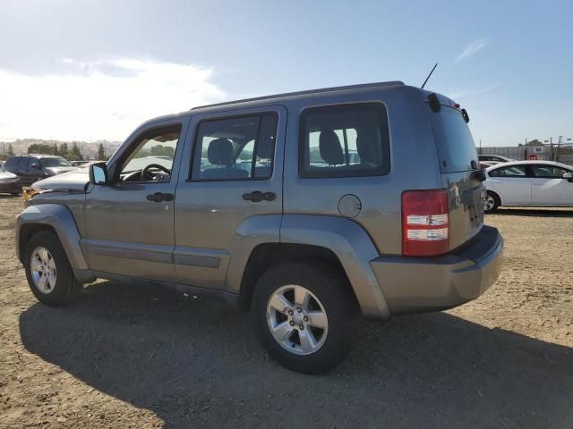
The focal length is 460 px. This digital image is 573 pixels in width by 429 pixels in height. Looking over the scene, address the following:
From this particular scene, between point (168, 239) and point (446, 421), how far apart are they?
2.48m

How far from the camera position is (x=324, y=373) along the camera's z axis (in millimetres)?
3270

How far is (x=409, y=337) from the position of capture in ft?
13.1

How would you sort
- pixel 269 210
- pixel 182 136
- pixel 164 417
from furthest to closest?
pixel 182 136 → pixel 269 210 → pixel 164 417

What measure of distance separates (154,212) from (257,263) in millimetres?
1070

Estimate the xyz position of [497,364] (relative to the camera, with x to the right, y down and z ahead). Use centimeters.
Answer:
(160, 114, 346)

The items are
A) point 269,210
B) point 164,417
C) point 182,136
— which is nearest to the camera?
point 164,417

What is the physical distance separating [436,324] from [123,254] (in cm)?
297

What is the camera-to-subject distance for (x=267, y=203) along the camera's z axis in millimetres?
3336

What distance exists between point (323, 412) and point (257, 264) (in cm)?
119

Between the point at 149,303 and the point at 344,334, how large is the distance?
104 inches

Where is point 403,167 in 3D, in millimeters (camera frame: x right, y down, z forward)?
(739, -297, 2889)

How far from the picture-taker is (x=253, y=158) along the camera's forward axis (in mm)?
3529

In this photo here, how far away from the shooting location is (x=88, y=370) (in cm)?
344

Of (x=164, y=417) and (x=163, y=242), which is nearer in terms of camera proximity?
(x=164, y=417)

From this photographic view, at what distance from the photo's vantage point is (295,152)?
3305mm

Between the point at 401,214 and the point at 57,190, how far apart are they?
363cm

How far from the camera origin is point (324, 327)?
319 centimetres

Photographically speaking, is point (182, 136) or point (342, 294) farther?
point (182, 136)

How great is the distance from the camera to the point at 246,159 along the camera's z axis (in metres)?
3.58

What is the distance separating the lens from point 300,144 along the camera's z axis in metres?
3.31

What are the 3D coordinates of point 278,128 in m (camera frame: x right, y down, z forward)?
(-0.06, -0.65, 3.41)

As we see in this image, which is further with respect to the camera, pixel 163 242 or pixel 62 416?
pixel 163 242
